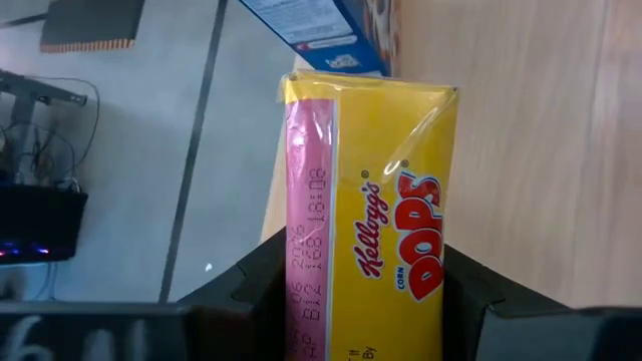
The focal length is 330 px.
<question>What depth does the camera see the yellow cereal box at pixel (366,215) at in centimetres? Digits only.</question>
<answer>6.7</answer>
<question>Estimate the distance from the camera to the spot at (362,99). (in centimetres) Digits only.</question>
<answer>6.9</answer>
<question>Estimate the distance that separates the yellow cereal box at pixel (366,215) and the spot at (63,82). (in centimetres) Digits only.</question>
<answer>341.1</answer>
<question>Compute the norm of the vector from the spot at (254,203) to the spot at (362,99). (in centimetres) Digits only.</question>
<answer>151.8</answer>
